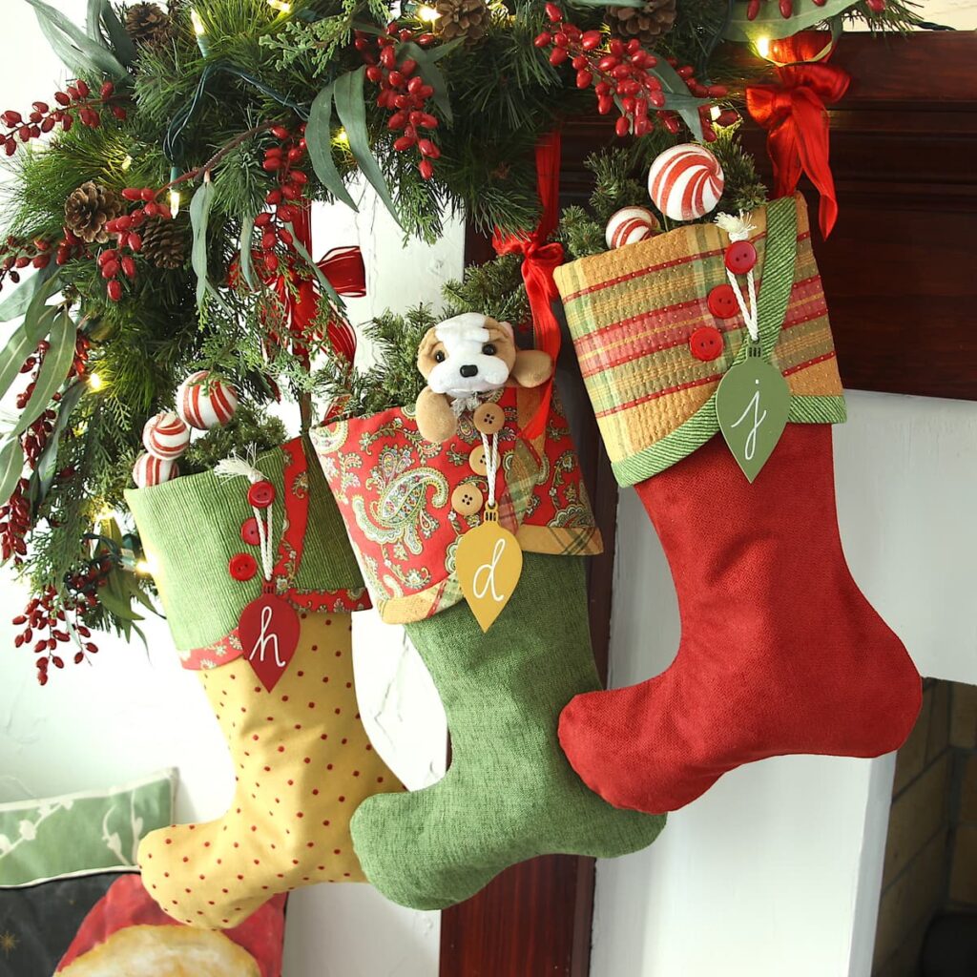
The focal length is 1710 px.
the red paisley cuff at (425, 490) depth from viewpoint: 134 centimeters
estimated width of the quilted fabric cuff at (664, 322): 19 centimeters
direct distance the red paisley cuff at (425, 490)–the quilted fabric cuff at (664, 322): 24 centimeters
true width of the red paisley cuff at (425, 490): 19 centimeters
